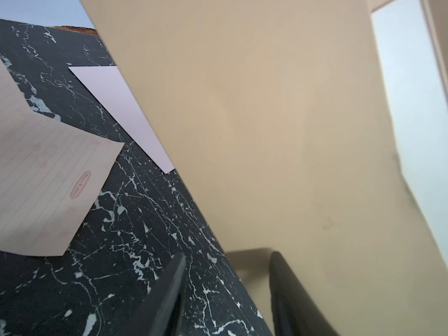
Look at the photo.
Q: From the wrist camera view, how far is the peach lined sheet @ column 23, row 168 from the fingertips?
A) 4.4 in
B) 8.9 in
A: B) 8.9 in
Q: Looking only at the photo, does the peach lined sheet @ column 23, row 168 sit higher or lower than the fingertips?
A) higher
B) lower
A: A) higher
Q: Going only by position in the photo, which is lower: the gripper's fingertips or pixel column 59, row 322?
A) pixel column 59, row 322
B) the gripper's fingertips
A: A) pixel column 59, row 322
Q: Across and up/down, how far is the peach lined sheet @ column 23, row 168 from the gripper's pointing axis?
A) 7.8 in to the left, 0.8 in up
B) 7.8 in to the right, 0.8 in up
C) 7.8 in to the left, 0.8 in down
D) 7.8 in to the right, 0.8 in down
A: C) 7.8 in to the left, 0.8 in down
